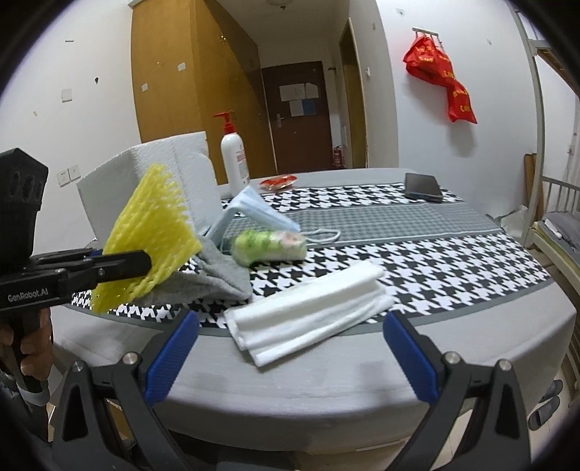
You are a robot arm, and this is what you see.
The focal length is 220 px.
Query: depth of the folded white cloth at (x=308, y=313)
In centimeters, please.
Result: 14.6
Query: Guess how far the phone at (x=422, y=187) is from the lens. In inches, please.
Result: 14.9
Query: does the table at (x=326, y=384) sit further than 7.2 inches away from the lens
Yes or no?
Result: No
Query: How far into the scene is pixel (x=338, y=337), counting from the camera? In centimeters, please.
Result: 15.1
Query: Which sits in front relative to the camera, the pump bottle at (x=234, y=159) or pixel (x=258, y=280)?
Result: pixel (x=258, y=280)
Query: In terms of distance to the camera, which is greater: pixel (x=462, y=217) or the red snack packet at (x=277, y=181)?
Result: red snack packet at (x=277, y=181)
